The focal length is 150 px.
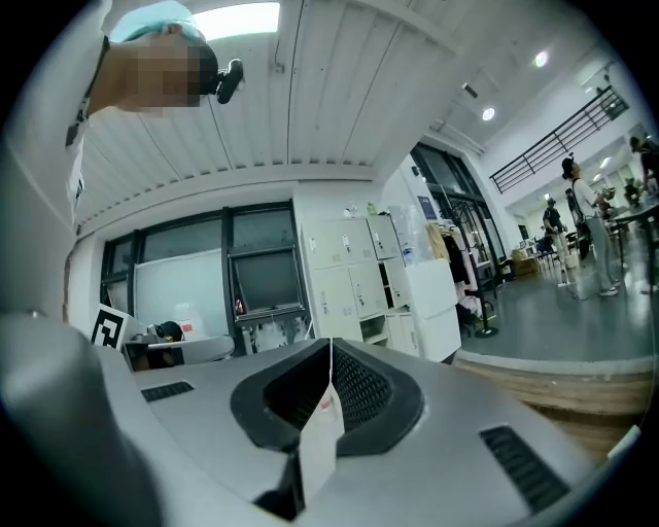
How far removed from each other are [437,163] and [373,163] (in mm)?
3141

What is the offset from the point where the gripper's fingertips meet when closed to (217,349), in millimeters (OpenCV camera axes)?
(-130, 51, 45)

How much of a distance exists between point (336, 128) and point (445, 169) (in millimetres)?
4104

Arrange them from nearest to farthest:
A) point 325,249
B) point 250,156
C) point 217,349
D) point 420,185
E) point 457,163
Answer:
point 217,349 < point 325,249 < point 250,156 < point 420,185 < point 457,163

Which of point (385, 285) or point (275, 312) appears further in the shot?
point (275, 312)

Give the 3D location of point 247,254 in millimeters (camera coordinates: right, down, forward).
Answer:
(-1025, -121, 1796)

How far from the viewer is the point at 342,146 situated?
168.6cm

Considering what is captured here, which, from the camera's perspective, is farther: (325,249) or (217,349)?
(325,249)

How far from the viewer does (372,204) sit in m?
1.56

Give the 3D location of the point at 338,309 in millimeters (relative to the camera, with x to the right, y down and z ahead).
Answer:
(60, 349, 1188)

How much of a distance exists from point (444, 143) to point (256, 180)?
5482 millimetres

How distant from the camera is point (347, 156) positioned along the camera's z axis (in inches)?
73.73

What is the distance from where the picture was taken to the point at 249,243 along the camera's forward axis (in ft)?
6.49

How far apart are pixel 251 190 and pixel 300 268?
115.4 centimetres

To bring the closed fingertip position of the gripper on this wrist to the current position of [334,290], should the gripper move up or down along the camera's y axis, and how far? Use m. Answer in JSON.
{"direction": "down", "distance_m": 0.154}

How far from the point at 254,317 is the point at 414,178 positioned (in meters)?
3.34

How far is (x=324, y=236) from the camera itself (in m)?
1.31

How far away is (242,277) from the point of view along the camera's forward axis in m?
1.86

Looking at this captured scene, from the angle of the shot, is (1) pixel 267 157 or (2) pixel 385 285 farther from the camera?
(1) pixel 267 157

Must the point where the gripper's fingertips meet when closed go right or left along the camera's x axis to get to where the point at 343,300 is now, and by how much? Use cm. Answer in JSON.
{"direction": "right", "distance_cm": 10.8}

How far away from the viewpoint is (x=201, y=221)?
1.79 metres

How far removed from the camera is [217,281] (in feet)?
5.40

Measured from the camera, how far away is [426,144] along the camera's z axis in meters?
3.56

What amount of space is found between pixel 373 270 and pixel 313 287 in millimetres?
539

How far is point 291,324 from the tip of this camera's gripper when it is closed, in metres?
1.89

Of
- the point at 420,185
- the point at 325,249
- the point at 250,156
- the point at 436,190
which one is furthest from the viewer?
the point at 436,190

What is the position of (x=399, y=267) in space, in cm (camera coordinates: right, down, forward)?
(63.2, 2.4, 137.4)
